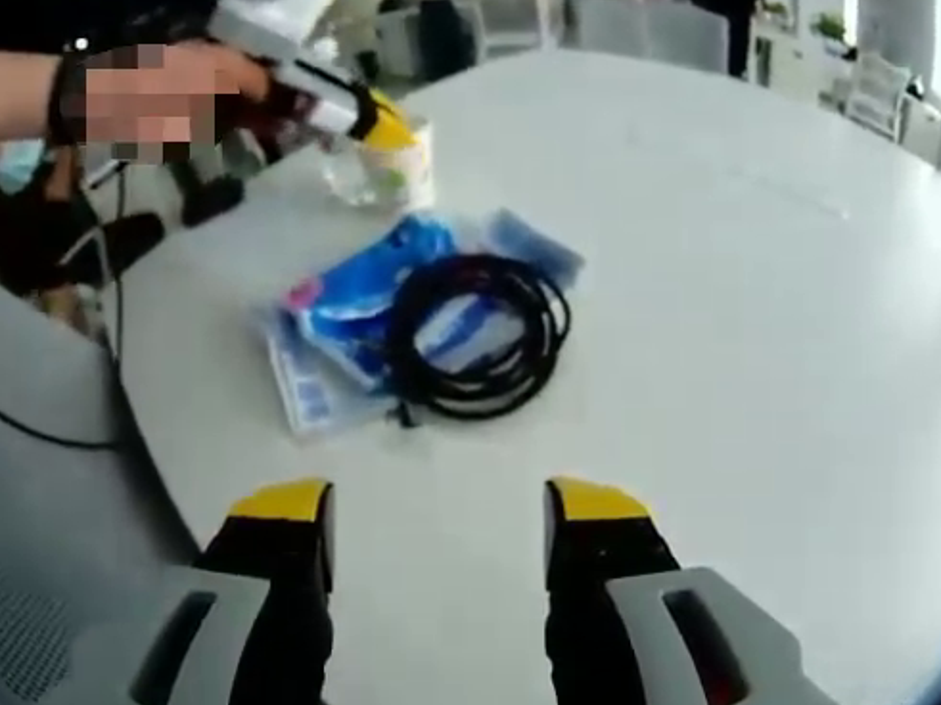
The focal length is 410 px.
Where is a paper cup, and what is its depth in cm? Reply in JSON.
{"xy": [399, 173], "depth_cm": 33.9}
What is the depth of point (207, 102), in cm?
20.0
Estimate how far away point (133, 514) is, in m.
0.196
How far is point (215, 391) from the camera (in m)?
0.260
